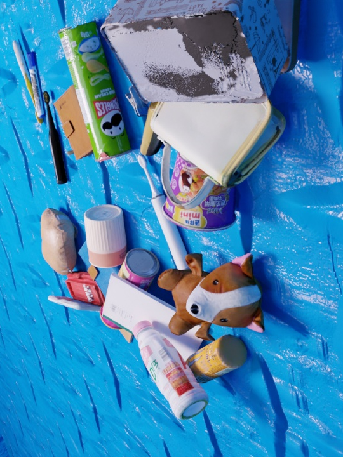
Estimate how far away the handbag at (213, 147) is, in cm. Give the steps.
Edges: (143, 132), (283, 132)
Real size across the line of sight ~ 18.5 cm
Apparent size = 283 - 143 = 140 px
Focal length ~ 580 px
Depth = focal length * real size / apparent size = 580 * 18.5 / 140 = 76.6 cm
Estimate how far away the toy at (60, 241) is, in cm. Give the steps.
Edges: (57, 209), (60, 274)
Real size across the line of sight ~ 16.1 cm
Apparent size = sqrt((60 - 57)**2 + (274 - 209)**2) = 65 px
Depth = focal length * real size / apparent size = 580 * 16.1 / 65 = 143.7 cm
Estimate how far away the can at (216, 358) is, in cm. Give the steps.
Edges: (192, 373), (244, 343)
Real size across the line of sight ~ 10.6 cm
Apparent size = sqrt((244 - 192)**2 + (373 - 343)**2) = 60 px
Depth = focal length * real size / apparent size = 580 * 10.6 / 60 = 102.5 cm
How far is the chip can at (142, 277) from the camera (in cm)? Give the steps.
Edges: (148, 250), (112, 328)
Real size across the line of sight ~ 17.7 cm
Apparent size = sqrt((148 - 112)**2 + (328 - 250)**2) = 86 px
Depth = focal length * real size / apparent size = 580 * 17.7 / 86 = 119.4 cm
